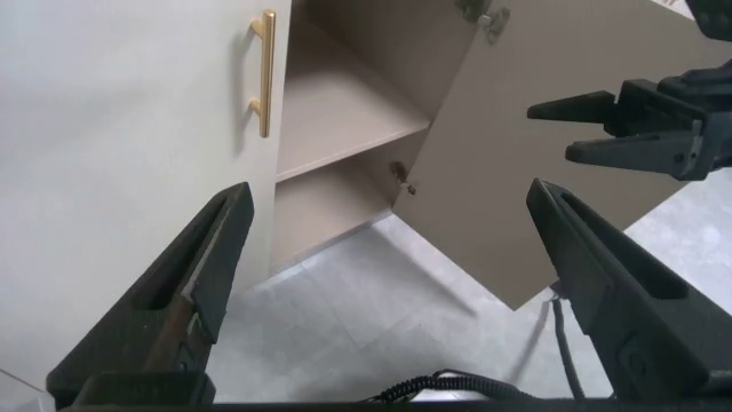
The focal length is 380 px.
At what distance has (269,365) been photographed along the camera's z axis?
0.754 metres

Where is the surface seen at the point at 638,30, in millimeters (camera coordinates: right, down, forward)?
(358, -237, 476)

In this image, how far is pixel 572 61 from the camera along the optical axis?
54.4 centimetres

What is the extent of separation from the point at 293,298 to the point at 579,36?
726 mm

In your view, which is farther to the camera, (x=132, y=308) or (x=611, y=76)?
(x=611, y=76)

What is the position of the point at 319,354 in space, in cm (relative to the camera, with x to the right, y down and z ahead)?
(-9.8, 30.8, 80.0)

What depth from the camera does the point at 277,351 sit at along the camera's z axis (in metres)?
0.773

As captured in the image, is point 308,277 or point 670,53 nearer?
point 670,53

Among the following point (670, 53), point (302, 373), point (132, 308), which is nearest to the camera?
point (132, 308)

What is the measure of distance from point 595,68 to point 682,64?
99mm

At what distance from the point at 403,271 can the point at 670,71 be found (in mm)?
683

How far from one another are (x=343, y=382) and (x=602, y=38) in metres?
0.762

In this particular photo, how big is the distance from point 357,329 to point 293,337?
0.149m

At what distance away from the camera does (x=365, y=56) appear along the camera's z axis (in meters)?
0.860

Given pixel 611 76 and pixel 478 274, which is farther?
pixel 478 274

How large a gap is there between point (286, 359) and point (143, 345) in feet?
2.504

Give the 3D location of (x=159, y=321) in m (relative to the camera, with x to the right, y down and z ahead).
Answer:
(-0.043, 0.023, 0.077)

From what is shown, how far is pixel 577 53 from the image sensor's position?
0.537 m

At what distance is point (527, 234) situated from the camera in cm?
71.3

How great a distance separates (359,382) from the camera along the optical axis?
0.795 m

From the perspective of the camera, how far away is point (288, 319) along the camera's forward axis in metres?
0.816

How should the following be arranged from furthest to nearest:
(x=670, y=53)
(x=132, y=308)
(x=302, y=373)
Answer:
1. (x=302, y=373)
2. (x=670, y=53)
3. (x=132, y=308)

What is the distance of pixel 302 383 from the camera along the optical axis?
757 millimetres
